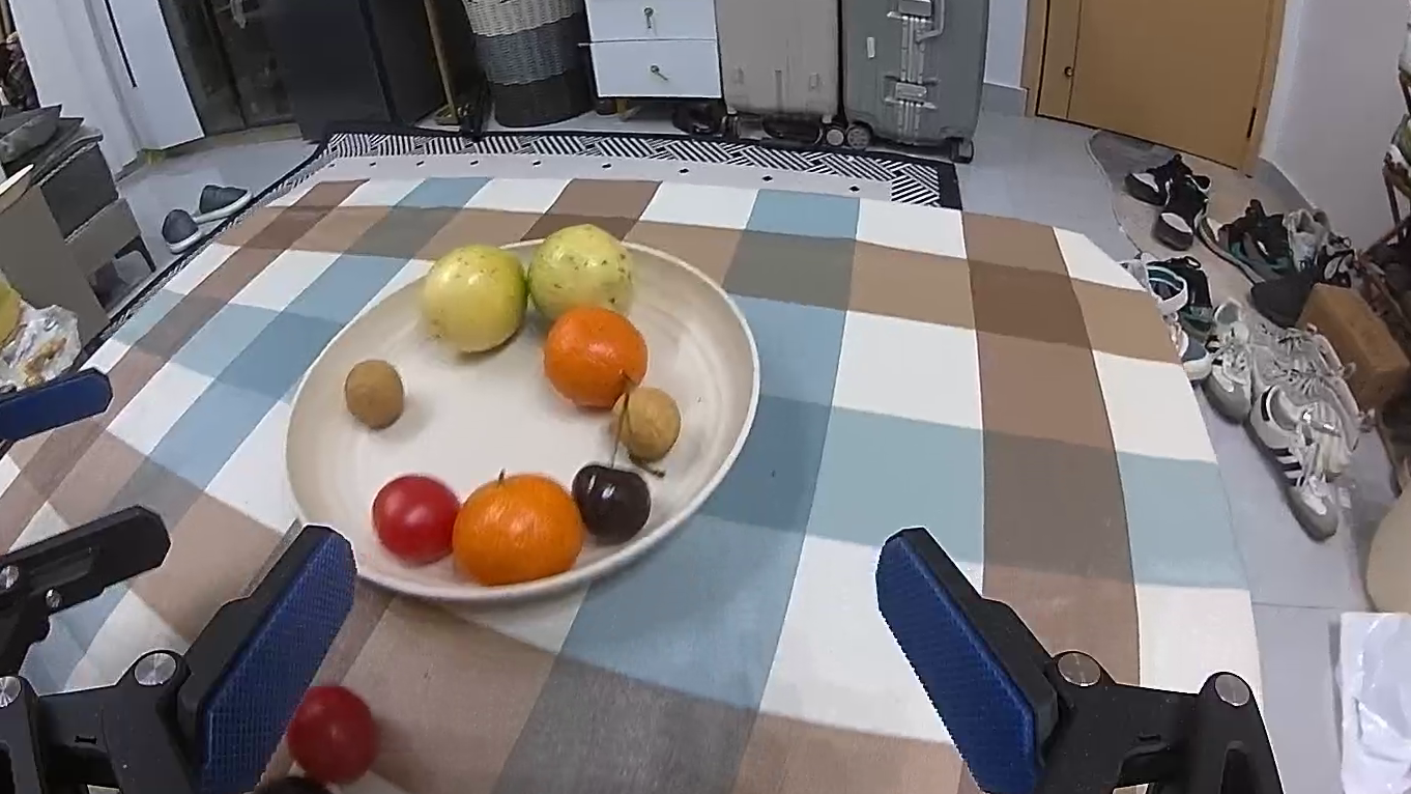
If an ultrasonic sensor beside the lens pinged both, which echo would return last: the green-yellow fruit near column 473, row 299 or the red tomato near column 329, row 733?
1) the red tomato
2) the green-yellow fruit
2)
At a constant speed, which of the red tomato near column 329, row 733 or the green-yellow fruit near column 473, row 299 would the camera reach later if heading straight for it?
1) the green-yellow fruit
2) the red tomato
1)
